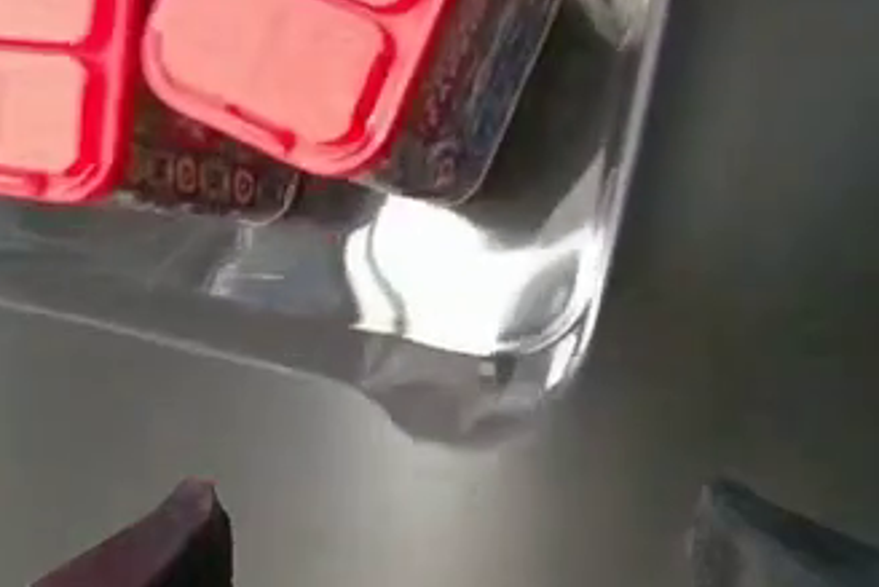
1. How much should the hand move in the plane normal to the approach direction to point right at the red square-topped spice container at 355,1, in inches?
left: 0.5 in, up: 2.5 in
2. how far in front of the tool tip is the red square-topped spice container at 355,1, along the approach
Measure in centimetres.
approx. 4.4 cm
